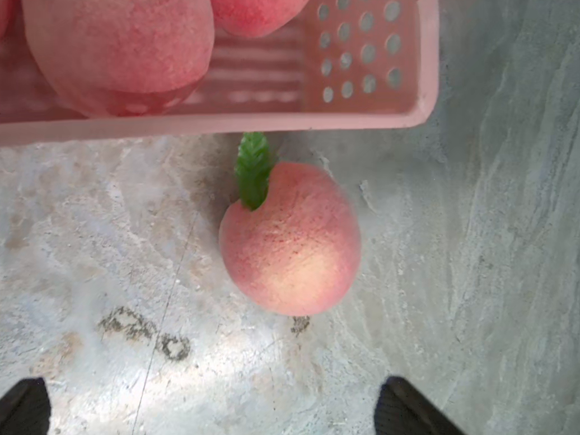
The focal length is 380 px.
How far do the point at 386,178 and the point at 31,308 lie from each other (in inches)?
9.51

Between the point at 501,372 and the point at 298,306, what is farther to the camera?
the point at 501,372

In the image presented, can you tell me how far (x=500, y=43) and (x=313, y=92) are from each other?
0.196 meters

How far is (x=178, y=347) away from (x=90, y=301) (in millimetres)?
58

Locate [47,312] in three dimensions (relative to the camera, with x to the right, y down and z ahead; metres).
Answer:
(-0.124, 0.046, 0.176)

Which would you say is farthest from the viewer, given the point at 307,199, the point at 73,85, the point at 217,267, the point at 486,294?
the point at 486,294

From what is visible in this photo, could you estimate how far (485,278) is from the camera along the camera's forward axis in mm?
362

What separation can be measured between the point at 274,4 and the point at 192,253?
0.132m

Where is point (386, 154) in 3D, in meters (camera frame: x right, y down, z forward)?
(0.066, -0.044, 0.290)

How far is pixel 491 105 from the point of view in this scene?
0.344m

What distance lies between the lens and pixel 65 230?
0.176 meters

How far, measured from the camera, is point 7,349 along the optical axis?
0.551 feet

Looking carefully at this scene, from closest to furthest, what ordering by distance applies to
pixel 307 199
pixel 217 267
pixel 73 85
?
pixel 73 85 < pixel 307 199 < pixel 217 267

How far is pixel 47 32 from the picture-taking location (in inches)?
4.39

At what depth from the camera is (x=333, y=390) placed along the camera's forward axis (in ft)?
0.945

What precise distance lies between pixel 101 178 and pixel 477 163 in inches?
11.55

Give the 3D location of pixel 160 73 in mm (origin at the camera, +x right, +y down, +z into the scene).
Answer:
(-46, -49, 125)

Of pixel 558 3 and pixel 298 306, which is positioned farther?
pixel 558 3

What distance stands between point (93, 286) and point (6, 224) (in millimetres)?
53

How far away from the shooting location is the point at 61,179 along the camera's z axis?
6.75 inches

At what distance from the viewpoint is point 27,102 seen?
0.157 metres

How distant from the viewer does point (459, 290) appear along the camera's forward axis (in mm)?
346

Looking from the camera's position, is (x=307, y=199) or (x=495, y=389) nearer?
(x=307, y=199)
